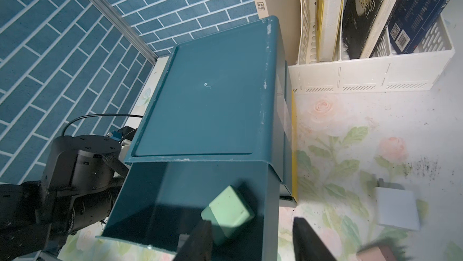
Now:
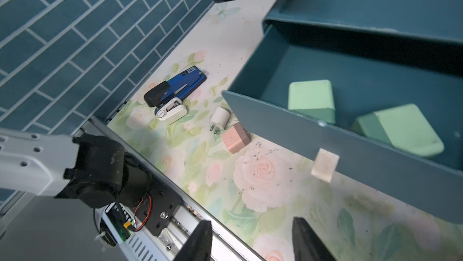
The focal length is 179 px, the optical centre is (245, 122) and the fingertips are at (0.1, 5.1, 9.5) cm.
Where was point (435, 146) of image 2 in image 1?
[243, 215]
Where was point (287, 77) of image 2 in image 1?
[170, 190]
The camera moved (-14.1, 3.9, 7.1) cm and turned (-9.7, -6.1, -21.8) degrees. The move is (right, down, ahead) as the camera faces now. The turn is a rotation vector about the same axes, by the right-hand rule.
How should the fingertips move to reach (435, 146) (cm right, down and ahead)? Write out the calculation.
In image 1: (243, 215)
Lens distortion: small
Without the rotation = (243, 215) rotated by (9.7, 6.1, 21.8) degrees = (235, 176)
Shift in x = 235 - 435 = -200 px
Pixels from centre = 235 - 245 = -10 px
Depth = (focal length * move right - pixels from centre * move ahead) / shift = (179 * (-14.1) - (-10) * 7.1) / (-200) = (-2523.9 - (-71)) / (-200) = -2452.9 / (-200) = 12.3 cm
Right of the camera = (x - centre x) * depth / focal length = (435 - 245) * 12.3 / 179 = 13.1 cm
Down from the camera = (y - centre y) * depth / focal length = (146 - 122) * 12.3 / 179 = 1.6 cm
Offset = (right, down, depth) - fingertips = (13.1, 1.6, 12.3) - (0.1, 5.1, 9.5) = (13.0, -3.5, 2.8) cm
Would closing now pinch that exact spot? no
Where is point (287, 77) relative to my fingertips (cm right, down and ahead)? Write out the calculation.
In image 1: (170, 190)
Lens distortion: small
Without the rotation = (170, 190) rotated by (9.7, 6.1, 21.8) degrees = (181, 129)
Shift in x = 181 - 287 = -106 px
Pixels from centre = 181 - 245 = -64 px
Depth = (focal length * move right - pixels from centre * move ahead) / shift = (179 * (-14.1) - (-64) * 7.1) / (-106) = (-2523.9 - (-454.4)) / (-106) = -2069.5 / (-106) = 19.5 cm
Right of the camera: about 4.5 cm
Down from the camera: about -4.6 cm
Offset = (right, down, depth) - fingertips = (4.5, -4.6, 19.5) - (0.1, 5.1, 9.5) = (4.4, -9.7, 10.0) cm
Would closing now pinch that exact spot? no
